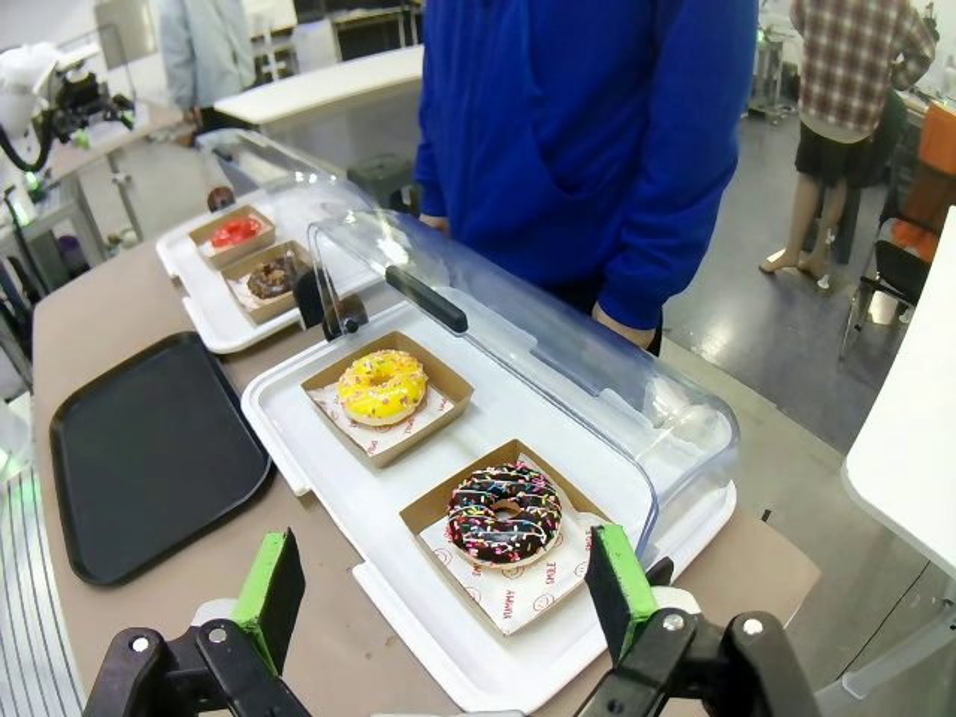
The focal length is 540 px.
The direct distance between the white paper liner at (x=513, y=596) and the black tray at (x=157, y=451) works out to 429 mm.
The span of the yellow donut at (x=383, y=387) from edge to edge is 91 mm.
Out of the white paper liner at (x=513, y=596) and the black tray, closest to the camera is the white paper liner.
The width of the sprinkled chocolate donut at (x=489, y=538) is 92 mm.
